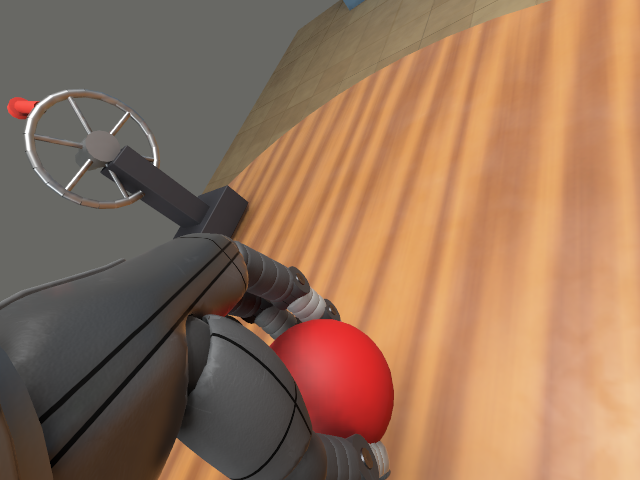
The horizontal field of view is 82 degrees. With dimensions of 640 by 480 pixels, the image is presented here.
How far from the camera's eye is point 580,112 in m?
0.314

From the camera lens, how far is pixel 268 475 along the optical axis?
0.077 m

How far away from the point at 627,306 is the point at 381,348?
6.64 inches

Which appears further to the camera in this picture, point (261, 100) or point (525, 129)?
point (261, 100)

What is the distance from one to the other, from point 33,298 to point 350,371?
8.7 cm

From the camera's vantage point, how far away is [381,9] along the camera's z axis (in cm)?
300.6

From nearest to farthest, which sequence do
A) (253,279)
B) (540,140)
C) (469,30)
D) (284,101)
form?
(253,279) → (540,140) → (469,30) → (284,101)

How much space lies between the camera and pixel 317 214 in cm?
48.9

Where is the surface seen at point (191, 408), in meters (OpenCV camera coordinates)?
(-0.024, 0.032, 0.069)

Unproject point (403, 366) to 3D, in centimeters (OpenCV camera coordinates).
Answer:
(6.6, 10.0, 28.8)

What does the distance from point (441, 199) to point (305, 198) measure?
0.733ft

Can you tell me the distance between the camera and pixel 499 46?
0.438 m

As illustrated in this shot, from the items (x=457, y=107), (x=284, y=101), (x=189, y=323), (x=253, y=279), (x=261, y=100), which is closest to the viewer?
(x=189, y=323)

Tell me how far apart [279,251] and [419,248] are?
214 millimetres

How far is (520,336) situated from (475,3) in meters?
2.432

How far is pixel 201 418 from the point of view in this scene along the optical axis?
0.070m

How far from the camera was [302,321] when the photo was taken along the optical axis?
0.503ft

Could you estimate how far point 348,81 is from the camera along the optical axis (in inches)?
103.06

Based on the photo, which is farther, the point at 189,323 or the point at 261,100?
the point at 261,100

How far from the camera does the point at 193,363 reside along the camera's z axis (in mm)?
70

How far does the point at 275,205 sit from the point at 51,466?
1.790 feet

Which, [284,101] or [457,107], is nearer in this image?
[457,107]

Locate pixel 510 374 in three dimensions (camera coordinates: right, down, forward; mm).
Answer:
(124, 87, 237)
